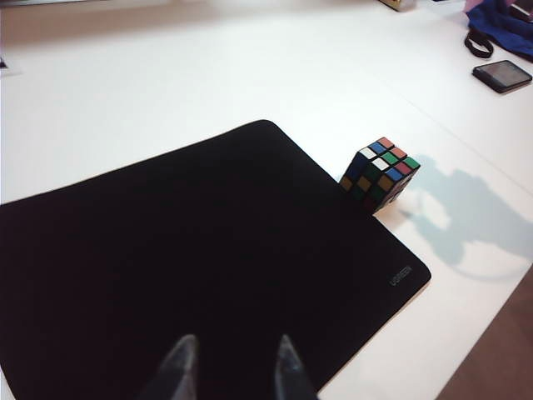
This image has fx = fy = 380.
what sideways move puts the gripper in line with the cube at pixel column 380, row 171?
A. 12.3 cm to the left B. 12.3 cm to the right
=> B
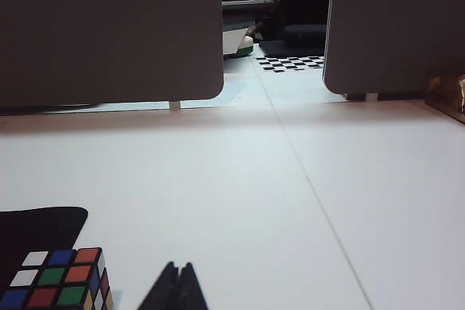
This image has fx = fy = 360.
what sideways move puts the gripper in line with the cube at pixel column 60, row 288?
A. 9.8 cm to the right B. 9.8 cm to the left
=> B
